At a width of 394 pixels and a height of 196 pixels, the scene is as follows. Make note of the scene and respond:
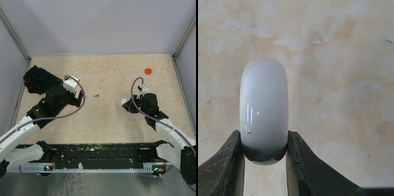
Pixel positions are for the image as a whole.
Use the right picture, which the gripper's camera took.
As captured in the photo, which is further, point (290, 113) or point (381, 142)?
point (290, 113)

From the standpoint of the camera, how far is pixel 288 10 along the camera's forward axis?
259 millimetres

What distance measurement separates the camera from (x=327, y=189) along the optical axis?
77 mm

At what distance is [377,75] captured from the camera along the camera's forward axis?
0.715 ft

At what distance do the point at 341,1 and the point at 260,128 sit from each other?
15.9cm

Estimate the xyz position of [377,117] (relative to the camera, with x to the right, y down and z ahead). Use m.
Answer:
(0.058, 0.014, 0.216)

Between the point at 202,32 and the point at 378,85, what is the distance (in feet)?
0.640

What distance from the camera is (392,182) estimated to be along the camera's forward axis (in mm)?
207

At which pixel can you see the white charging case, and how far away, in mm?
(263, 97), 118 mm

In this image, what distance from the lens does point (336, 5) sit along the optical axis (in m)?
0.238

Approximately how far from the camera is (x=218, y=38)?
296mm

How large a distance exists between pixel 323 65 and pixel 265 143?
0.446 ft

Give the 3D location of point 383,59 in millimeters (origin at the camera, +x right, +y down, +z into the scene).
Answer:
(64, -28, 217)

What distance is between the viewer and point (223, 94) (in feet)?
0.941

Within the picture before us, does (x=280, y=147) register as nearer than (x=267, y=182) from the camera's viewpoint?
Yes

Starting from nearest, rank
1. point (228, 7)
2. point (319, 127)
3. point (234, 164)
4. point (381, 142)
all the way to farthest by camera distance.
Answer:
1. point (234, 164)
2. point (381, 142)
3. point (319, 127)
4. point (228, 7)

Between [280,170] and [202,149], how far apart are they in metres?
0.093

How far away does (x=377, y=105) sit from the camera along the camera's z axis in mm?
216
